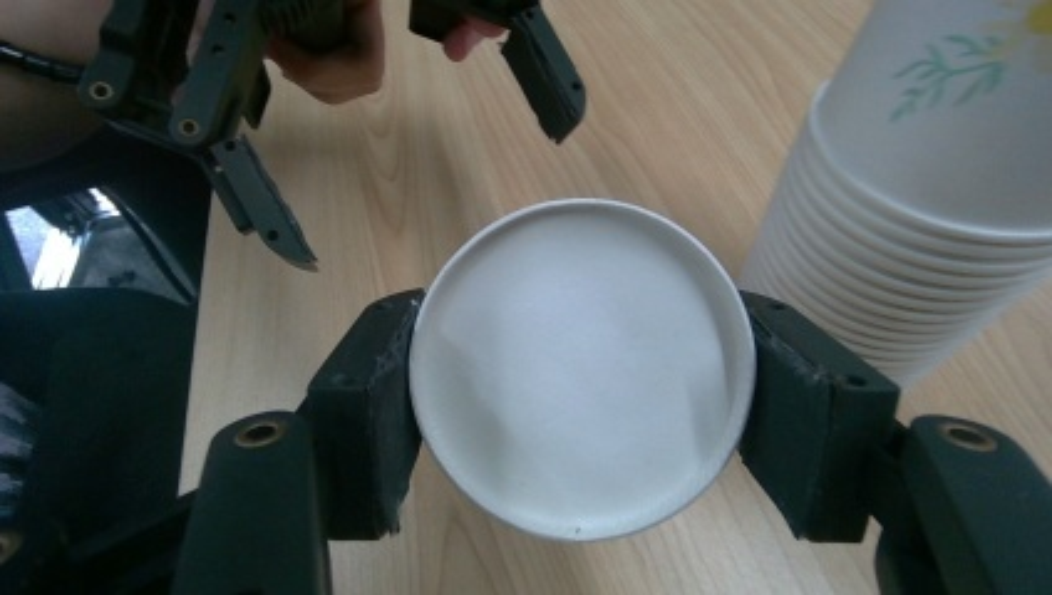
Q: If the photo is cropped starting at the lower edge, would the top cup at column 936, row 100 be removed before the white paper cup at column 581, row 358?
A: no
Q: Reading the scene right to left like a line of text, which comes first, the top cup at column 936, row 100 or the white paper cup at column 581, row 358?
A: the top cup
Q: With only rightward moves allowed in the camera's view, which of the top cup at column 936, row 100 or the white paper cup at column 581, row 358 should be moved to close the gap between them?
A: the white paper cup
